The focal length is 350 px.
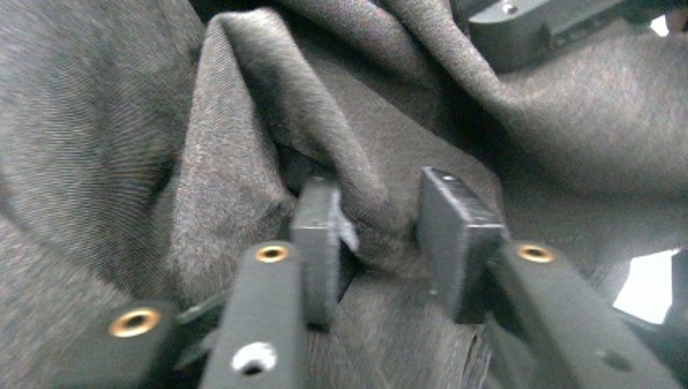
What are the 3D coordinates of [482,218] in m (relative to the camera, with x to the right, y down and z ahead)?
(0.032, 0.005, 0.082)

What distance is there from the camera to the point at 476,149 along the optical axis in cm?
15.4

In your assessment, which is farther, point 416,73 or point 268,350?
point 416,73

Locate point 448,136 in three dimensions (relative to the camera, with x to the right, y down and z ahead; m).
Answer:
(0.046, -0.025, 0.154)

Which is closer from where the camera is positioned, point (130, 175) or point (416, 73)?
point (130, 175)

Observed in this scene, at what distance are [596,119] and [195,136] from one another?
0.127m

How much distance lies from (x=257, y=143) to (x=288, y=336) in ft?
0.201

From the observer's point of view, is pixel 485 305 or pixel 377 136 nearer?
pixel 485 305

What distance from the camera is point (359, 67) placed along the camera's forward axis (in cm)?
14.3

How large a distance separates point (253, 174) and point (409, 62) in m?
0.083

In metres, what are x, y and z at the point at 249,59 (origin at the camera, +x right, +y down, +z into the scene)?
(-0.027, -0.038, 0.098)

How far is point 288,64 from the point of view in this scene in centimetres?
9.7

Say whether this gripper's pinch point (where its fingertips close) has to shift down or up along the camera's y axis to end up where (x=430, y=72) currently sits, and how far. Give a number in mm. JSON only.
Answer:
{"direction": "up", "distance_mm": 53}

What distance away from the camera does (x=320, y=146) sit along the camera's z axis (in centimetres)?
11.0

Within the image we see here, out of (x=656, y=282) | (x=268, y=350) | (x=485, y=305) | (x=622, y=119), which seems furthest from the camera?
(x=656, y=282)

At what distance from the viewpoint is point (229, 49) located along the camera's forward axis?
0.317ft

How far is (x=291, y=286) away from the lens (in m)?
0.065

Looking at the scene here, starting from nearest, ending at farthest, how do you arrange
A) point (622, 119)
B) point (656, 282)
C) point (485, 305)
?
point (485, 305) → point (622, 119) → point (656, 282)

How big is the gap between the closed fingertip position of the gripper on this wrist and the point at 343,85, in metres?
0.054

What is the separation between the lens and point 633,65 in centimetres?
11.7

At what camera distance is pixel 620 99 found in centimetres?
11.6

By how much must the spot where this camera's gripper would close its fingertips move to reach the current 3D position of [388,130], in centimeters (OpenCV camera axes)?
(0.8, -2.8, 2.9)

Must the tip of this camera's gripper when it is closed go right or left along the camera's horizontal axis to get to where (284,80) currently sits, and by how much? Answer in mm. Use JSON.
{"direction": "left", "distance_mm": 27}

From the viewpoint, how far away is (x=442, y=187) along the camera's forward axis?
97 millimetres

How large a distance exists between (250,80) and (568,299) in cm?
9.5

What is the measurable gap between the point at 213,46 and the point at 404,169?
0.251ft
